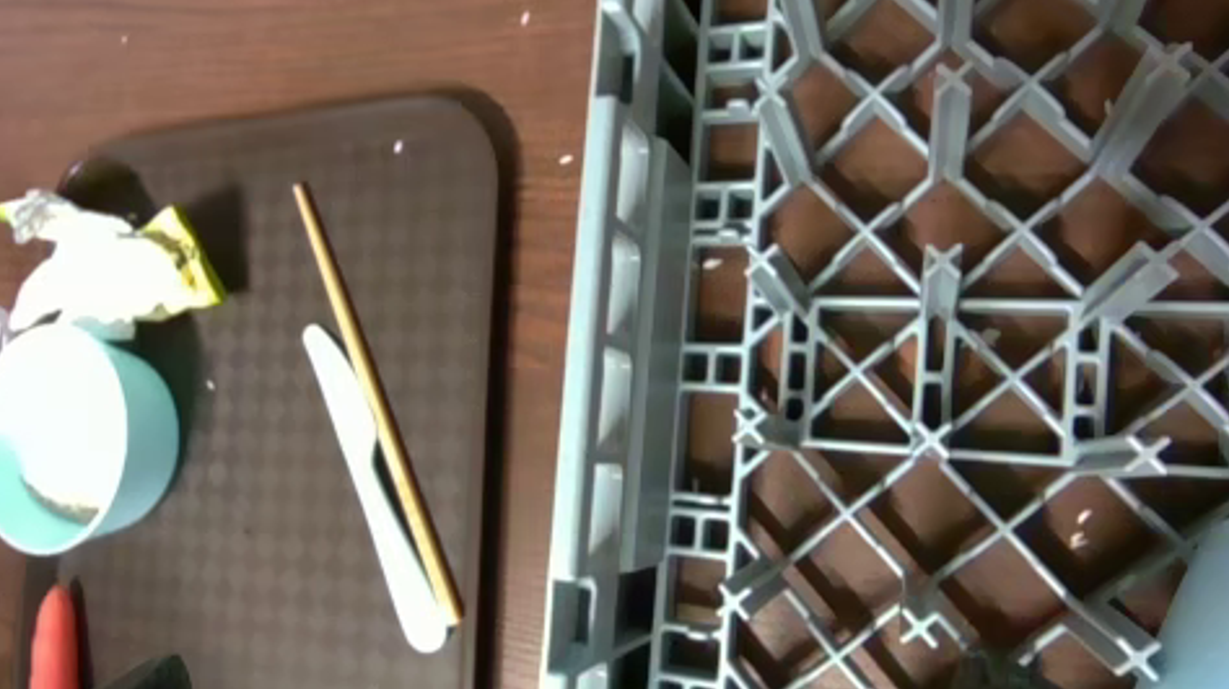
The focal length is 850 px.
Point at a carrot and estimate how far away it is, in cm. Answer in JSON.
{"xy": [53, 679], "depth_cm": 46.7}
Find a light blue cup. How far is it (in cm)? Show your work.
Pixel: (76, 397)
Endpoints: (29, 333), (106, 531)
Apparent span = sqrt((106 - 29)**2 + (531 - 333)**2) = 212 px
Real span ~ 11.6 cm
Distance from the camera = focal length * real span / apparent span = 850 * 11.6 / 212 = 46.5 cm
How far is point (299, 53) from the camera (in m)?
0.45
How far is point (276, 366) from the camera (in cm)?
44.0
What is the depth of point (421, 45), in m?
0.42
